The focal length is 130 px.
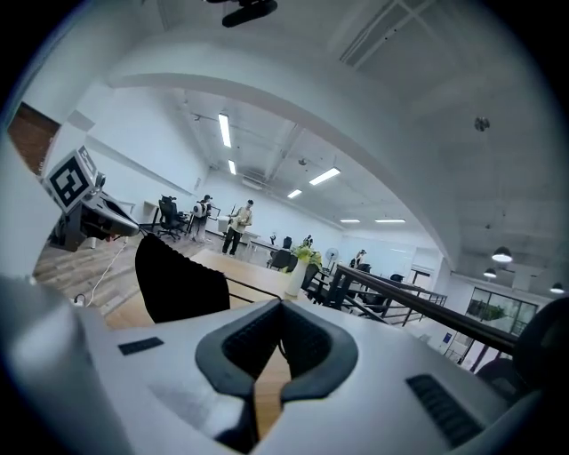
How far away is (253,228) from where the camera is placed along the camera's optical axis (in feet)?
18.347

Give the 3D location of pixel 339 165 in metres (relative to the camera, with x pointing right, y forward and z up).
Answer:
(1.573, 3.479, 1.922)

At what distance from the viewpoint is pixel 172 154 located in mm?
2692

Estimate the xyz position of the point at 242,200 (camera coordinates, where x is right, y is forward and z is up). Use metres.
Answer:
(-1.794, 5.471, 1.359)

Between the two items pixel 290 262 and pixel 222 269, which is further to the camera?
pixel 290 262

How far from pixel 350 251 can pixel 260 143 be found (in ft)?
17.538

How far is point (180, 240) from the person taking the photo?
314.6 cm

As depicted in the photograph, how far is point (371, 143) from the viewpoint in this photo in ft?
3.545

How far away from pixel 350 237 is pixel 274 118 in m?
5.391

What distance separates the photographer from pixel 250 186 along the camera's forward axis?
5441 mm

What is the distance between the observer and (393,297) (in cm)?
65.6

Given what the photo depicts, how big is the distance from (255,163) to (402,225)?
604.9cm

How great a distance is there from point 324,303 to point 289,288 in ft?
2.147

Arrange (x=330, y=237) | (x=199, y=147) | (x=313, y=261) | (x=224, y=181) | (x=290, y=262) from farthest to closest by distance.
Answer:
1. (x=330, y=237)
2. (x=224, y=181)
3. (x=199, y=147)
4. (x=290, y=262)
5. (x=313, y=261)

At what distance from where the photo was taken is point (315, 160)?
3.661m

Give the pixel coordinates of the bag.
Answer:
[177, 279]

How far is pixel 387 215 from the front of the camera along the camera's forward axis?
460.1 cm

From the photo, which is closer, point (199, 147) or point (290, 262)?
point (290, 262)
